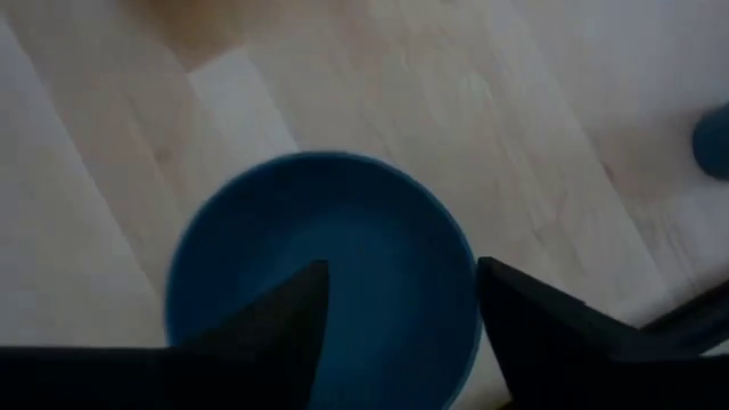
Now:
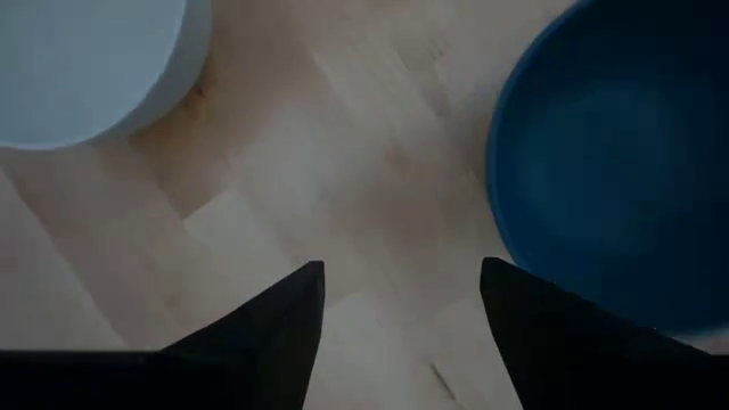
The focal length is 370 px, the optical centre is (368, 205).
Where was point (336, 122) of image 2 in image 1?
out of view
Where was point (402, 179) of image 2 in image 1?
[403, 49]
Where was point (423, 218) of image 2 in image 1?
[420, 88]
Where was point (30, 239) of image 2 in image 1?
[9, 84]
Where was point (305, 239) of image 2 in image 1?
[303, 102]
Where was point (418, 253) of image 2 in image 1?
[414, 122]
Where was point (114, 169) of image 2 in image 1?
[114, 19]
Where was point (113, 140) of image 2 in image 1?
out of view
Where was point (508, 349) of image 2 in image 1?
on the gripper
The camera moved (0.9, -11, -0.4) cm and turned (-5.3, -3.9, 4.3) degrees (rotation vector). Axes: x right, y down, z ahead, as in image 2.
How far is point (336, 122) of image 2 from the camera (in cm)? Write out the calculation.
In image 1: out of view, so can't triangulate
Estimated depth ≈ 23.3 cm
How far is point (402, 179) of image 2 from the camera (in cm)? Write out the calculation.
In image 1: (403, 49)
Lens distortion: small
Corrected for the turn = (403, 49) rotated by (5.3, 3.9, -4.3) degrees = (417, 2)
Shift in y = 2 − 179 = -177 px
Pixels from centre = 2 − 205 = -203 px
Depth = (focal length × move down − pixels from centre × move ahead) / shift = (370 × (-11) − (-203) × (-0.4)) / (-177) = (-4070 − 81.2) / (-177) = -4151.2 / (-177) = 23.5 cm
